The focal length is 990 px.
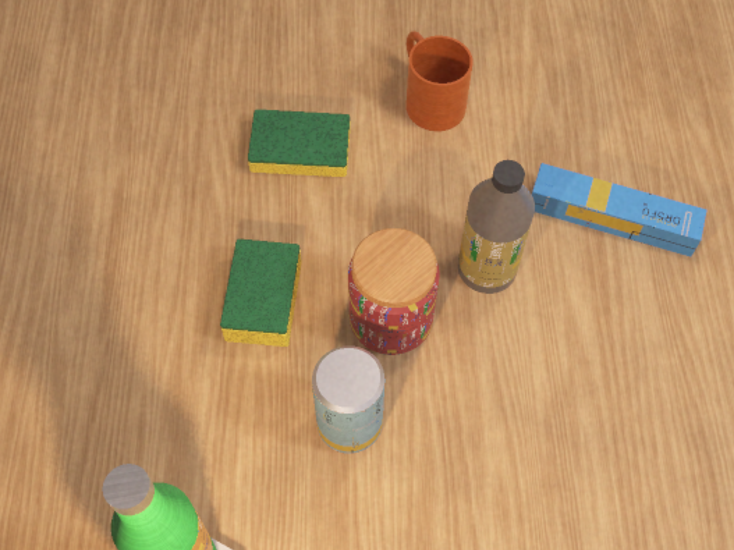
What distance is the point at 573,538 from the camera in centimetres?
95.4

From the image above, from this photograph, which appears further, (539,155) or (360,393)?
(539,155)

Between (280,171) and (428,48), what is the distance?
0.224m

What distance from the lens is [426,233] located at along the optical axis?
1115 millimetres

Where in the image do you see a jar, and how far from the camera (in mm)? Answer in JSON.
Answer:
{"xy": [392, 291], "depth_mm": 942}

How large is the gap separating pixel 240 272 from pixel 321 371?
191 mm

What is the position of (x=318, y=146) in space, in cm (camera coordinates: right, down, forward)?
(-5.5, -14.6, 113.7)

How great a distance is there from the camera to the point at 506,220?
0.957 m

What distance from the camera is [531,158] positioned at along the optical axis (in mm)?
1164

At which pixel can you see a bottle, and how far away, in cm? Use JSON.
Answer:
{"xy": [159, 532], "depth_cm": 70.7}

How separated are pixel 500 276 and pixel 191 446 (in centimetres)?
36.0

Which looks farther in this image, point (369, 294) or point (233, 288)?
point (233, 288)

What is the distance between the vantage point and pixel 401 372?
1.035 metres

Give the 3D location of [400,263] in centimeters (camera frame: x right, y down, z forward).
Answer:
(3.2, -1.1, 95.7)

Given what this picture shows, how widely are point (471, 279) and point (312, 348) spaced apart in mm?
185

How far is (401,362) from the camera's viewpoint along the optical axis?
104.0 centimetres

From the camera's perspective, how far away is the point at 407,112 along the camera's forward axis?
119.2 centimetres

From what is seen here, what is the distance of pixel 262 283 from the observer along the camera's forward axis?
104.1 cm

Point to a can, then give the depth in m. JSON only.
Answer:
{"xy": [348, 398], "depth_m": 0.892}
